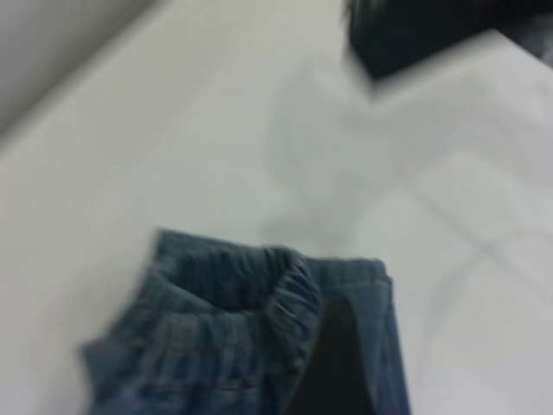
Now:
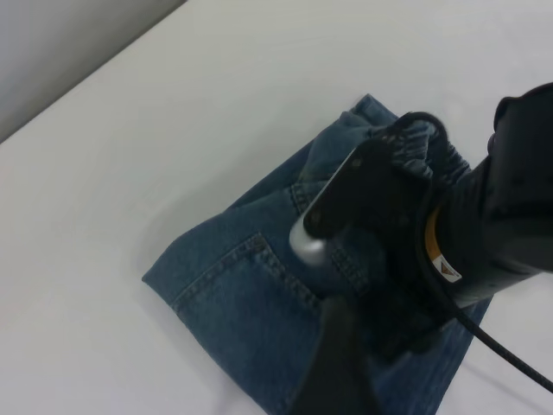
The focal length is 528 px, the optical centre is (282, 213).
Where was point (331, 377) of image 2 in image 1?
on the gripper
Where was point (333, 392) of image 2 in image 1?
on the gripper
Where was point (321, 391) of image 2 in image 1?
on the gripper
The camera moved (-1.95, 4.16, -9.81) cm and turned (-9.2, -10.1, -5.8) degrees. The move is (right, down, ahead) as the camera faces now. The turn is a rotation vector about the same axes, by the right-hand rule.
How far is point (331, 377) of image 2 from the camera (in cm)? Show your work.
Match in image 1: it moves with the camera, so can't triangulate
Depth by eye ≈ 9.2 cm
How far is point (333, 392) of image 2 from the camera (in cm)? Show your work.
Match in image 1: it moves with the camera, so can't triangulate
Depth by eye ≈ 8.7 cm
